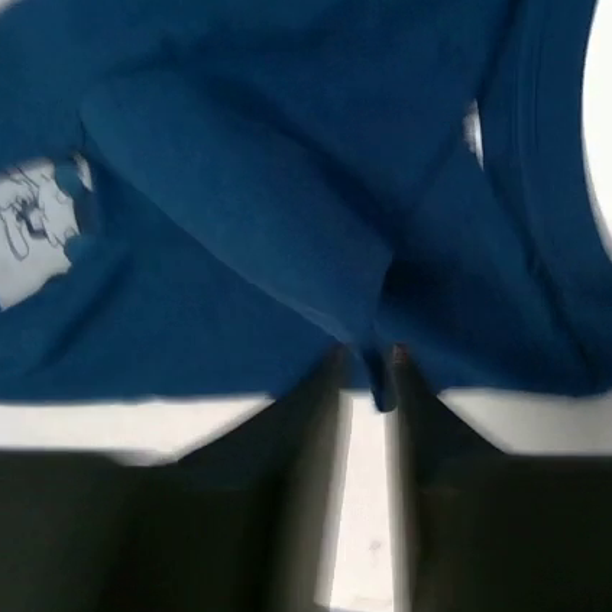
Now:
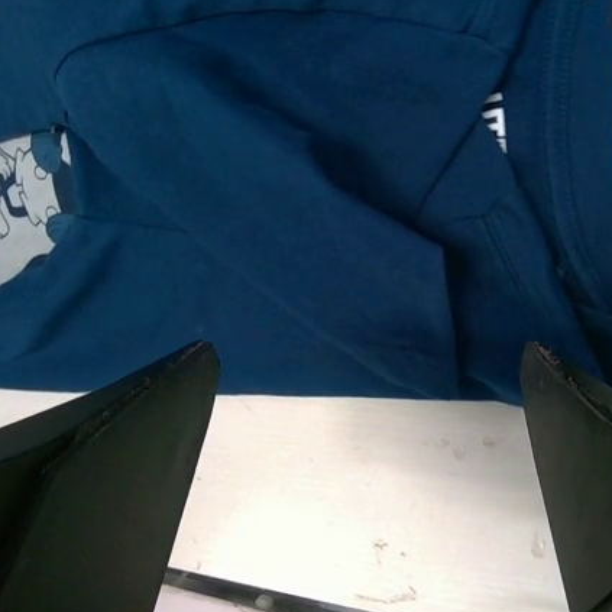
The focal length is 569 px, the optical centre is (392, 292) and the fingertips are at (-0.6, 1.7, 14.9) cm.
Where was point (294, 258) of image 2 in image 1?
[295, 259]
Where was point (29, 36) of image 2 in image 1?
[57, 71]
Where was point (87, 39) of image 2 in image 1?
[110, 71]
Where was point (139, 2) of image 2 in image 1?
[157, 38]
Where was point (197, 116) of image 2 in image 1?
[209, 136]
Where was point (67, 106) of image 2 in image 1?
[88, 131]
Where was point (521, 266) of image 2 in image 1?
[502, 264]
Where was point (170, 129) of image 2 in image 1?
[183, 149]
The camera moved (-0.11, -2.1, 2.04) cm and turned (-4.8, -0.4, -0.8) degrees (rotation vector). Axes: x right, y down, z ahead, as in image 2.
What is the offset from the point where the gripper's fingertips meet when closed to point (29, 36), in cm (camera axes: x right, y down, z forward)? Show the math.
In image 1: (57, 71)
Lens distortion: small
Corrected for the turn = (57, 71) rotated by (4.8, 0.4, 0.8) degrees = (53, 10)
Parallax in y = 10 − 36 = -26 px
Pixels from centre = 10 − 292 = -282 px
Depth = (focal length × move down − pixels from centre × move ahead) ÷ parallax = (569 × (-2.1) − (-282) × 2.04) ÷ (-26) = (-1194.9 − (-575.28)) ÷ (-26) = -619.62 ÷ (-26) = 23.8 cm
Right of the camera ≈ -15.5 cm
Down from the camera ≈ -10.8 cm
Offset = (right, down, depth) − fingertips = (-15.5, -10.8, 23.8) − (-0.6, 1.7, 14.9) = (-14.9, -12.5, 8.9) cm
If I closed now, would that point be between the fingertips? no
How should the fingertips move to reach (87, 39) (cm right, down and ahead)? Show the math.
In image 1: (110, 71)
Lens distortion: small
Corrected for the turn = (110, 71) rotated by (4.8, 0.4, 0.8) degrees = (108, 11)
Parallax in y = 11 − 39 = -28 px
Pixels from centre = 11 − 292 = -281 px
Depth = (focal length × move down − pixels from centre × move ahead) ÷ parallax = (569 × (-2.1) − (-281) × 2.04) ÷ (-28) = (-1194.9 − (-573.24)) ÷ (-28) = -621.66 ÷ (-28) = 22.2 cm
Right of the camera ≈ -12.1 cm
Down from the camera ≈ -10.0 cm
Offset = (right, down, depth) − fingertips = (-12.1, -10.0, 22.2) − (-0.6, 1.7, 14.9) = (-11.5, -11.7, 7.3) cm
If I closed now, would that point be between the fingertips? no
